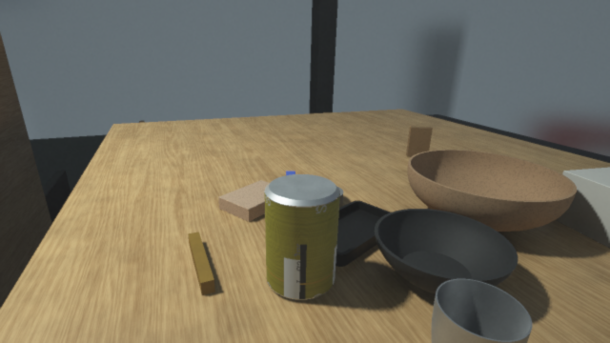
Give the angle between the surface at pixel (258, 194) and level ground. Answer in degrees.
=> approximately 0 degrees
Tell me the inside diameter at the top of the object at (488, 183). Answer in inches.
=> approximately 8.2in
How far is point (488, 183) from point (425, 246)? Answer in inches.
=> approximately 9.3in
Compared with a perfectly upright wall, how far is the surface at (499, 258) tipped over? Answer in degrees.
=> approximately 32 degrees
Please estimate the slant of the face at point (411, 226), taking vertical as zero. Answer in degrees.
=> approximately 35 degrees
